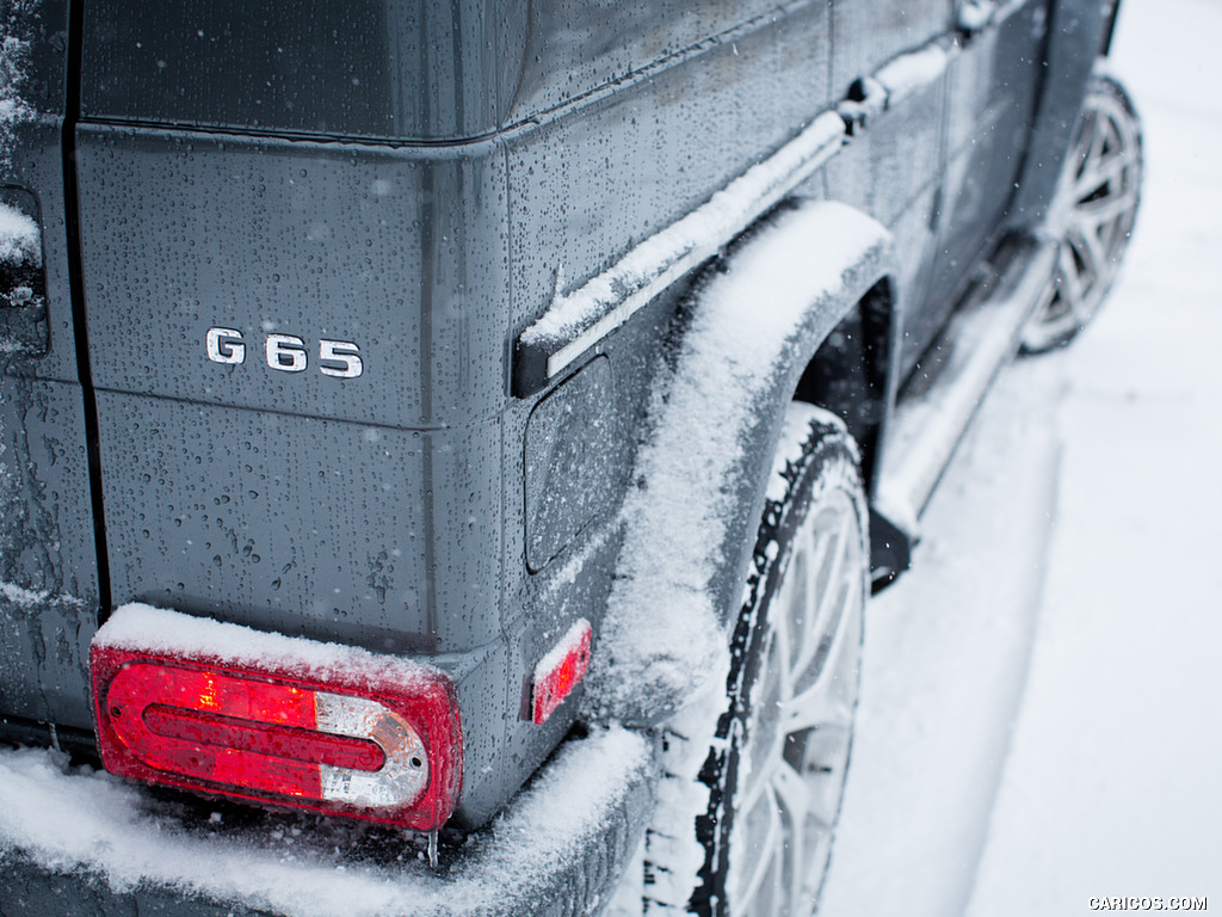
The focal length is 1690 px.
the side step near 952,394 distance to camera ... 278.4 cm.
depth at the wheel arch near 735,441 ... 170.6 cm.
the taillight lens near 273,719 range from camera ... 144.9 cm.
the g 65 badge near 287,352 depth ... 137.3 cm.
